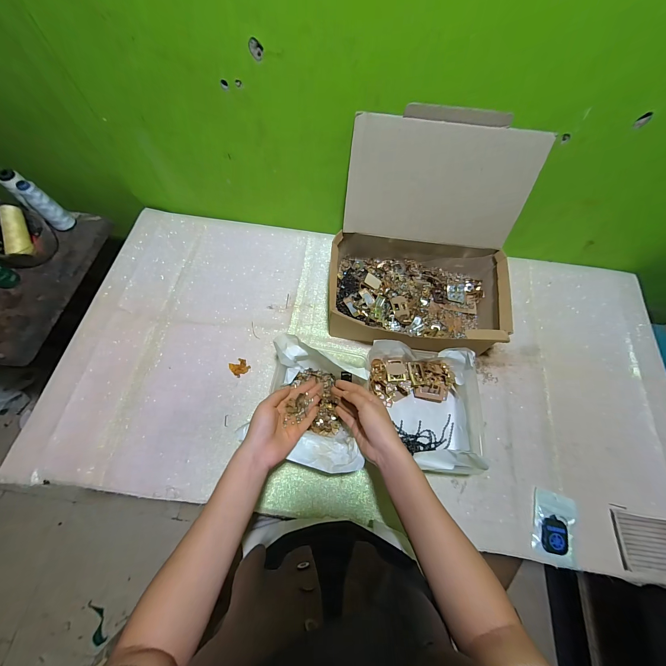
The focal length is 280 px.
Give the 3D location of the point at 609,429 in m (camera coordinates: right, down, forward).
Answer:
(0.512, 0.179, 0.520)

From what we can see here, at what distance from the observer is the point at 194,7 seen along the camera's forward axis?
0.36 meters

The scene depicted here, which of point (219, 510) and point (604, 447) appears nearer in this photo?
point (219, 510)

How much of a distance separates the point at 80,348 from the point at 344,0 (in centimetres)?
70.4

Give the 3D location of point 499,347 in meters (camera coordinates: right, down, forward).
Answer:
(0.351, 0.031, 0.590)

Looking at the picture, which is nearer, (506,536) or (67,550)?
(506,536)

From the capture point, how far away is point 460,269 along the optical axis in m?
0.64

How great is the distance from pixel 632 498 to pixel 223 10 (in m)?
0.95

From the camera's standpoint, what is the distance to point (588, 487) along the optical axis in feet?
1.60

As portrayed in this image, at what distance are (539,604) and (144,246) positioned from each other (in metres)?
1.65

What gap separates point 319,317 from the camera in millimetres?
606

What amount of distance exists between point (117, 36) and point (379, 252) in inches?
20.59

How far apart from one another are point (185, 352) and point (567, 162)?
77.6cm

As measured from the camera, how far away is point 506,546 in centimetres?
45.0

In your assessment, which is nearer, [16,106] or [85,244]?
[16,106]

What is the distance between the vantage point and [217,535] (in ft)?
1.05

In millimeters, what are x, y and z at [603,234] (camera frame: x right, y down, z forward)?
(555, -203, 575)

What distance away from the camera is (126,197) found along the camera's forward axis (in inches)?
26.01

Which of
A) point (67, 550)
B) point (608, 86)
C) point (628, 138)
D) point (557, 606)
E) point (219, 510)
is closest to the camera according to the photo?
point (219, 510)

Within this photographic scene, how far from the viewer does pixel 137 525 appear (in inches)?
39.41

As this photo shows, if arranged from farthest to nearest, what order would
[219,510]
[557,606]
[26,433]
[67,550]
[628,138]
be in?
1. [67,550]
2. [557,606]
3. [26,433]
4. [628,138]
5. [219,510]

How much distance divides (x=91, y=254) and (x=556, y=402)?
3.498 feet

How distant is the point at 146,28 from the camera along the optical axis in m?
0.39
